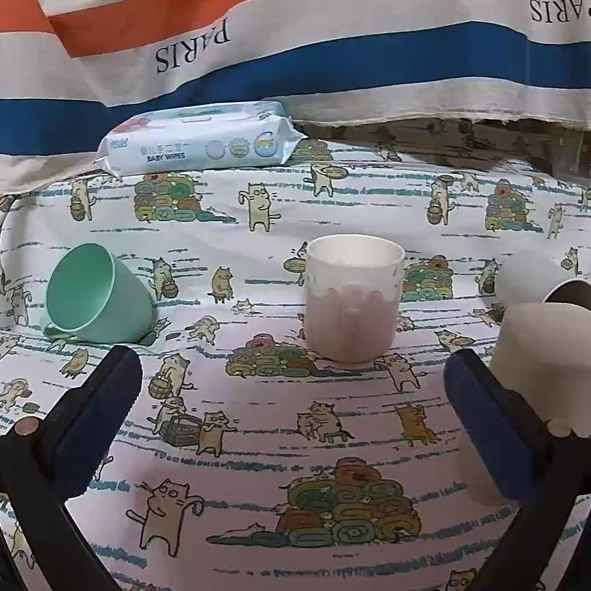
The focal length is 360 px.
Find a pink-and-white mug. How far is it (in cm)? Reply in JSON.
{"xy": [354, 296], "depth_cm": 26.0}
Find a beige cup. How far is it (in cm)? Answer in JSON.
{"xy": [552, 369], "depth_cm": 11.6}
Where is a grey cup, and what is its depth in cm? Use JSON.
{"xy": [536, 278], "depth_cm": 28.4}
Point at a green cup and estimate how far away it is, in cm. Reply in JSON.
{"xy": [95, 292], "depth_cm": 32.8}
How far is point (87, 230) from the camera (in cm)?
35.2
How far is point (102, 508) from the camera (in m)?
0.140
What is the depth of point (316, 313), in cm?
28.5
